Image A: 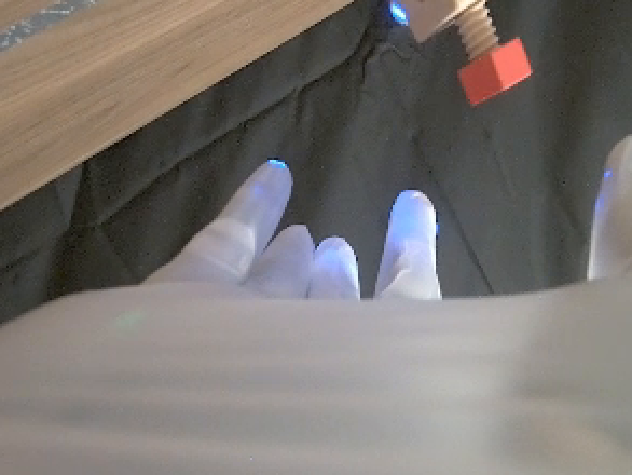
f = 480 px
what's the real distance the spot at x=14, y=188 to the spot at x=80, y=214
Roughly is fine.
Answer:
About 3 inches.
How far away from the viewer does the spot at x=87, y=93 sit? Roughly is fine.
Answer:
About 17 inches.
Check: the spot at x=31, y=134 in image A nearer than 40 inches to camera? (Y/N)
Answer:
Y.
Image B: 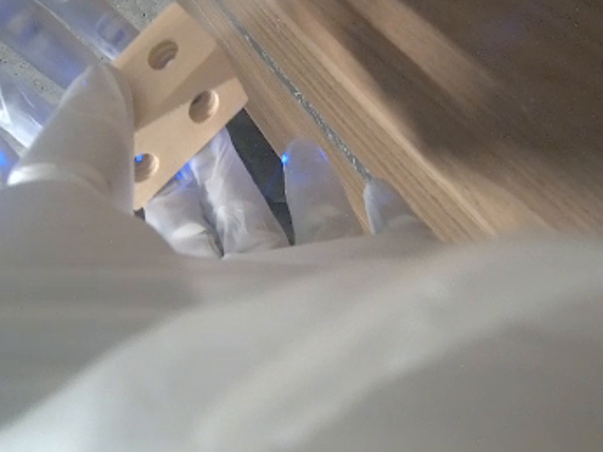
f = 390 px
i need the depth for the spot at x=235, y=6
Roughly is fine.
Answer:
About 15 inches.
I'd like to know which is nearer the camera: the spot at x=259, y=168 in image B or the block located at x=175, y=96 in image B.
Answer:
The block located at x=175, y=96 in image B.
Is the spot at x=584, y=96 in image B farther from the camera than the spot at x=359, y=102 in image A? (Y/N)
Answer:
N.
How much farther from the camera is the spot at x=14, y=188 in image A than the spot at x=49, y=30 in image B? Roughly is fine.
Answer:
14 inches.
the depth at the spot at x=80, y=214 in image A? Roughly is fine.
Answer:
About 22 inches.
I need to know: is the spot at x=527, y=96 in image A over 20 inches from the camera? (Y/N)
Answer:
Y.
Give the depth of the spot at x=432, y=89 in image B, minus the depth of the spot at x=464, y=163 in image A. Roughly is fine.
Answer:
-19 inches.
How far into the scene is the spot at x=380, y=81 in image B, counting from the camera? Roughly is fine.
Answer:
About 9 inches.
